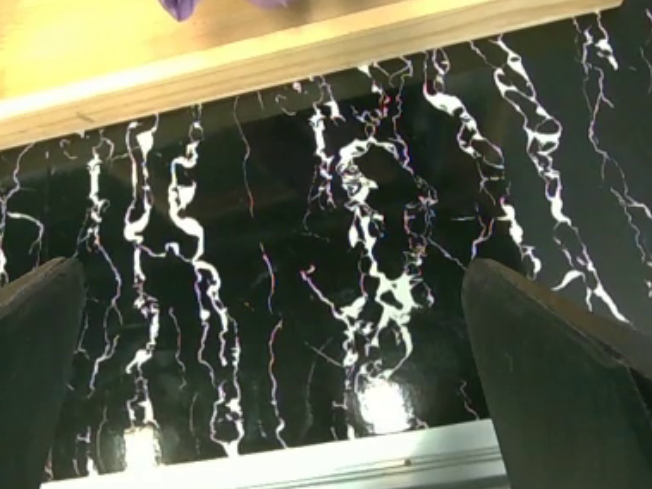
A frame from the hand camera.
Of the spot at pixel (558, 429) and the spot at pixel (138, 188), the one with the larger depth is the spot at pixel (138, 188).
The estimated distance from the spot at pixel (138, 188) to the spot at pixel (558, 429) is 0.477 meters.
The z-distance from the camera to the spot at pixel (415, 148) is 0.518 meters.
